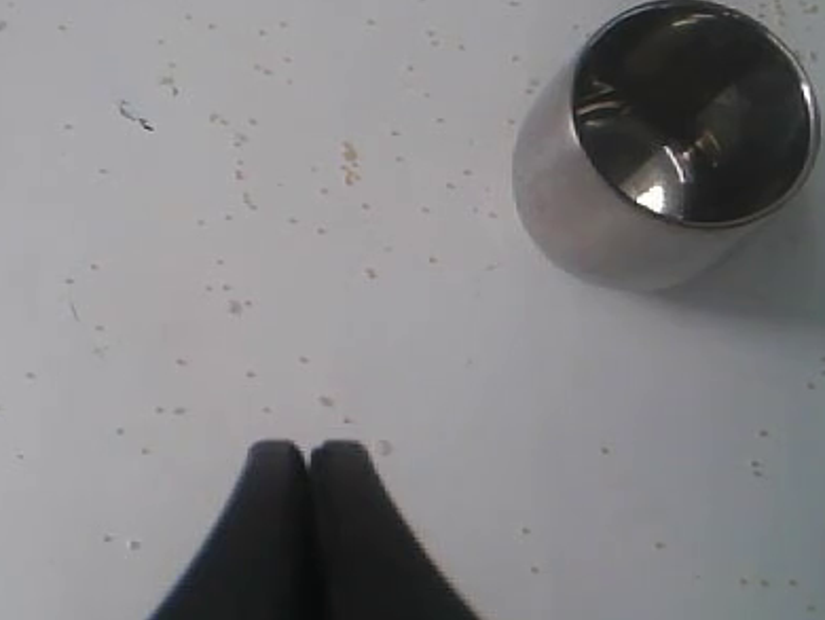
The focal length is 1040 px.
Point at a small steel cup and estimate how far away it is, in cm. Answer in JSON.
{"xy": [667, 140], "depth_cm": 33.8}
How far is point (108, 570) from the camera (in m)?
0.30
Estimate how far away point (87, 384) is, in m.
0.32
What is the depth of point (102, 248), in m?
0.34
